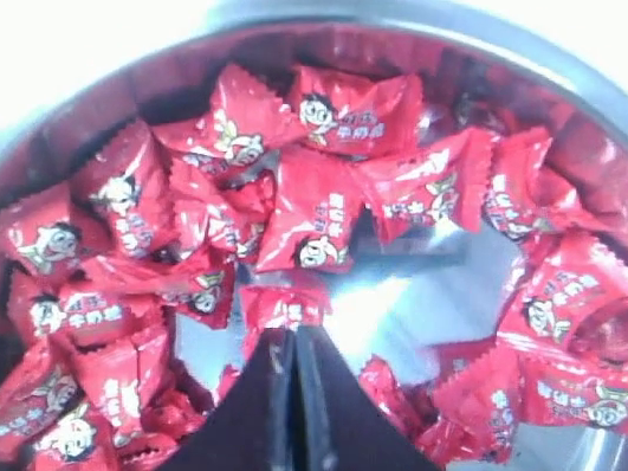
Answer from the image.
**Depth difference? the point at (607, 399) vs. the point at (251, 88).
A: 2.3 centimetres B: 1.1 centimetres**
A

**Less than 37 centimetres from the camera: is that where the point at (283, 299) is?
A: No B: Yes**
B

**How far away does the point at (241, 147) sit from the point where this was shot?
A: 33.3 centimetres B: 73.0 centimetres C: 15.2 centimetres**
C

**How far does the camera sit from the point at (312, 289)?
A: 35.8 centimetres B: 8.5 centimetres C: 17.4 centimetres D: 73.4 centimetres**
C

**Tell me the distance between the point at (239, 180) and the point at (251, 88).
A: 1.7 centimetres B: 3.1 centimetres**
B

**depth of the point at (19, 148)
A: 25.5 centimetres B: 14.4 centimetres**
B

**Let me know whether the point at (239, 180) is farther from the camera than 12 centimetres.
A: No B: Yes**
B

